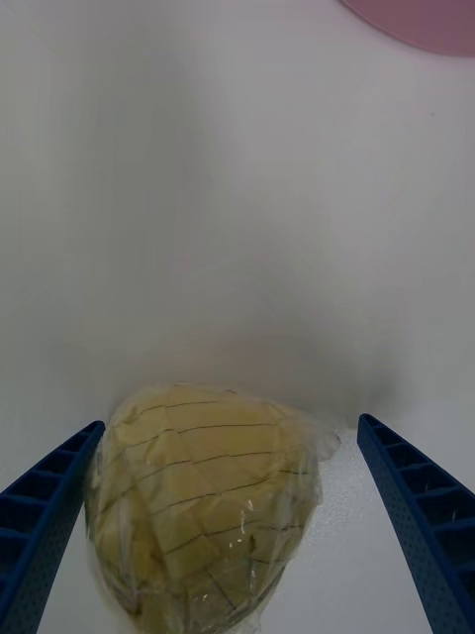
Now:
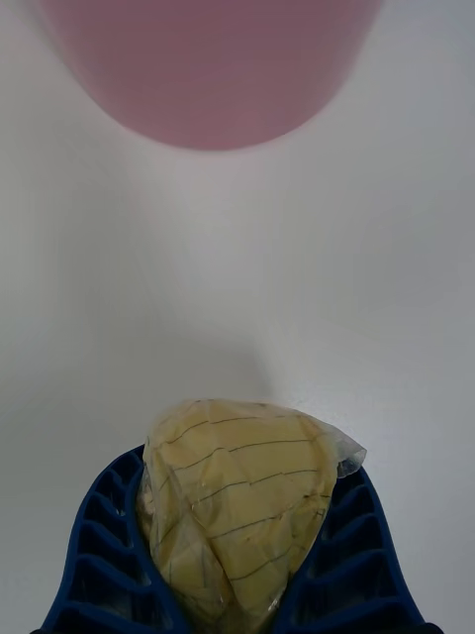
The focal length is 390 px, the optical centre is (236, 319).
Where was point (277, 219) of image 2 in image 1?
[460, 171]
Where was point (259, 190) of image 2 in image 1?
[452, 125]
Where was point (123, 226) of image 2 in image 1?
[266, 117]
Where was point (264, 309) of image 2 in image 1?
[406, 280]
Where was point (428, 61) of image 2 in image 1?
out of view
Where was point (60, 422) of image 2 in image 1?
[122, 339]
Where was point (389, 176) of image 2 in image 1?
out of view
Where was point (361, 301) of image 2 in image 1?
out of view
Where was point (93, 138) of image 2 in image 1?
out of view
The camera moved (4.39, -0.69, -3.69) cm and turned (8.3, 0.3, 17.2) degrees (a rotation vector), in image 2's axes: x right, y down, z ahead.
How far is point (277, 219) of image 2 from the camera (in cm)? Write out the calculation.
In image 1: (460, 171)
Lens distortion: small
Corrected for the turn = (460, 171) rotated by (-8.3, -0.3, -17.2) degrees = (403, 177)
Disparity in x = 403 - 277 = 126 px
Pixels from centre = 403 - 236 = 167 px
Depth = (focal length · move right - pixels from centre · move ahead) / disparity = (390 · 4.39 - 167 · (-3.69)) / 126 = (1712.1 - (-616.23)) / 126 = 2328.33 / 126 = 18.5 cm
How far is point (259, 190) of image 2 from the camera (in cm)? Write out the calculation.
In image 1: (452, 125)
Lens distortion: small
Corrected for the turn = (452, 125) rotated by (-8.3, -0.3, -17.2) degrees = (381, 141)
Disparity in x = 381 - 259 = 122 px
Pixels from centre = 381 - 236 = 145 px
Depth = (focal length · move right - pixels from centre · move ahead) / disparity = (390 · 4.39 - 145 · (-3.69)) / 122 = (1712.1 - (-535.05)) / 122 = 2247.15 / 122 = 18.4 cm
